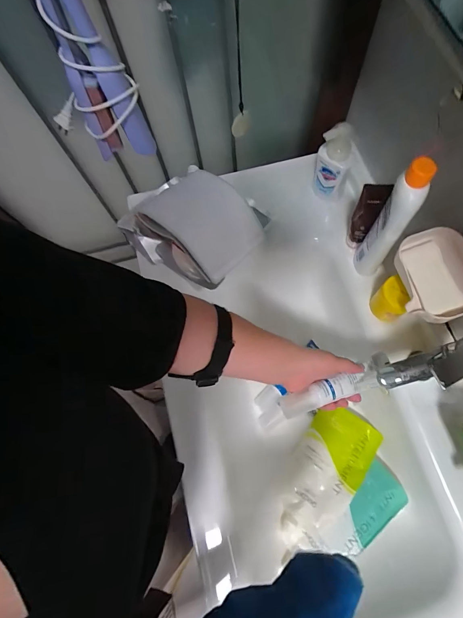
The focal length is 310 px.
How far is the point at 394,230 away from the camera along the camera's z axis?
17.11 inches

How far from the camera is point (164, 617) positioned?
1.10m

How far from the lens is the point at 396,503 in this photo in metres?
0.54

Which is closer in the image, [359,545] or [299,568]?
[299,568]

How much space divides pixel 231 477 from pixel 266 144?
874mm

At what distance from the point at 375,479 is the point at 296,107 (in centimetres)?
89.3

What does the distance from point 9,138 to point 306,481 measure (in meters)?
0.75

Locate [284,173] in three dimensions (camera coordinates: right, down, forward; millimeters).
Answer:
(121, -302, 681)

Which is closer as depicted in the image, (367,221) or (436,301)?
(436,301)

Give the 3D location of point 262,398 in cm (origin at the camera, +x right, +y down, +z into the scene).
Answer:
(6.9, 18.0, 64.5)

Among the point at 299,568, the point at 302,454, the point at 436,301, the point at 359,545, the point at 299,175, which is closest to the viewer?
the point at 299,568

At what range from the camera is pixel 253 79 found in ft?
2.39

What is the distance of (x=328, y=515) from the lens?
54.5 cm

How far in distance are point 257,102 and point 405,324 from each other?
66.4 centimetres

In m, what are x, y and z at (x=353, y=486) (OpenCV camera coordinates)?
(0.227, 0.322, 0.561)

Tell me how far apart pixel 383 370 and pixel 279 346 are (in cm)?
15.7

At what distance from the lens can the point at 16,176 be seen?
0.55 metres

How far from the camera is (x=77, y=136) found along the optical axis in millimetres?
544

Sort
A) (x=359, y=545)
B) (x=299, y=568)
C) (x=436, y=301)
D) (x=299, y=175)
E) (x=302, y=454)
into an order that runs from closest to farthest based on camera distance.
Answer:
(x=299, y=568)
(x=436, y=301)
(x=359, y=545)
(x=302, y=454)
(x=299, y=175)

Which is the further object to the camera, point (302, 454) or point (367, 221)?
point (302, 454)

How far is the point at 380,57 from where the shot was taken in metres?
0.51

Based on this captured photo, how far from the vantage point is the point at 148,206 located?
0.64 meters

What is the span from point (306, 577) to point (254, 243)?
0.47m
